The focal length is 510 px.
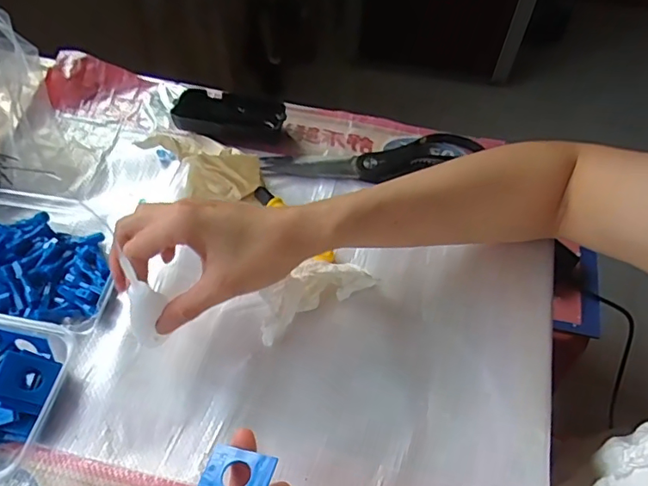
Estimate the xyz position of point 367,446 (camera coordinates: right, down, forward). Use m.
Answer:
(0.032, 0.149, 0.357)

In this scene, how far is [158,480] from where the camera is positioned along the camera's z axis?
33.7 cm

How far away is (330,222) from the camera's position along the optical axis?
35.6 centimetres

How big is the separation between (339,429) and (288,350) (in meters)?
0.076

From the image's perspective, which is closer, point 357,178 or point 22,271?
point 22,271

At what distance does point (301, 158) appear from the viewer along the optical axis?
525mm

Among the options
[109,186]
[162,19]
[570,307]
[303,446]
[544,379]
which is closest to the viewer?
[303,446]

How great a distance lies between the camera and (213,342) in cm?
40.6

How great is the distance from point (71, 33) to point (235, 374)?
1.239 meters

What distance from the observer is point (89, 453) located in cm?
34.9

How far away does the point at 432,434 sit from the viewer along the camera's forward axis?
14.37 inches

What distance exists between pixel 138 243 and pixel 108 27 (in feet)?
4.026

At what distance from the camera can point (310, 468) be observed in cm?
34.5

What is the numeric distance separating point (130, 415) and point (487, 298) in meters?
0.302

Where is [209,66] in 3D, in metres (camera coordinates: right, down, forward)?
(-0.329, -0.497, 1.547)

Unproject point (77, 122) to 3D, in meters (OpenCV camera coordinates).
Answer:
(-0.259, -0.123, 0.556)

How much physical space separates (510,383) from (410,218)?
15.2 cm

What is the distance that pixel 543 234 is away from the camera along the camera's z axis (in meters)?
0.442

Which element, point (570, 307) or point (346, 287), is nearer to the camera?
point (346, 287)

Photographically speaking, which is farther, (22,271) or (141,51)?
(141,51)

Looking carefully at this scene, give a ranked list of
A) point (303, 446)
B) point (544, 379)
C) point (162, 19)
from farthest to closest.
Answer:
point (162, 19) → point (544, 379) → point (303, 446)

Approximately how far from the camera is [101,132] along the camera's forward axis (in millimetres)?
552

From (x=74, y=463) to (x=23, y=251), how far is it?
0.191 m
